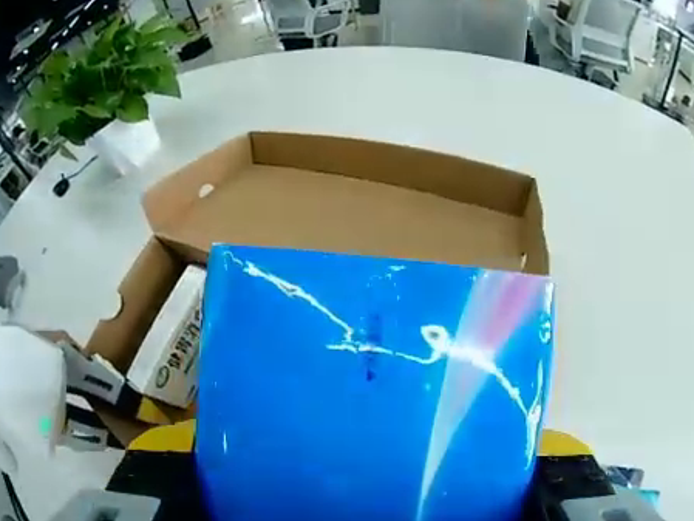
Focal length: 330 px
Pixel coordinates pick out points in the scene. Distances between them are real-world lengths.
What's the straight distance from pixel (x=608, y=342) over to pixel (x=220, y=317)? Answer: It's about 31.0 cm.
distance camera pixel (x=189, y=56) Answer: Roughly 366.2 cm.
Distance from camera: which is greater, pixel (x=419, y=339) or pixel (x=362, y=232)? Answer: I'd go with pixel (x=362, y=232).
